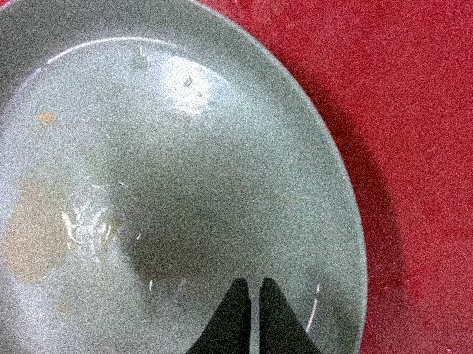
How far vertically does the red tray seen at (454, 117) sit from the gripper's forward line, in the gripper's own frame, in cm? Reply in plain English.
Seen from the wrist camera, the red tray seen at (454, 117) sits off the gripper axis vertically, at 4.8 cm up.

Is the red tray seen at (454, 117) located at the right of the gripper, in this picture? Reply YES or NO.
YES

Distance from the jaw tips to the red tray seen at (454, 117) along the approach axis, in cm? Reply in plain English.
The along-axis distance from the fingertips to the red tray seen at (454, 117) works out to 2.2 cm.

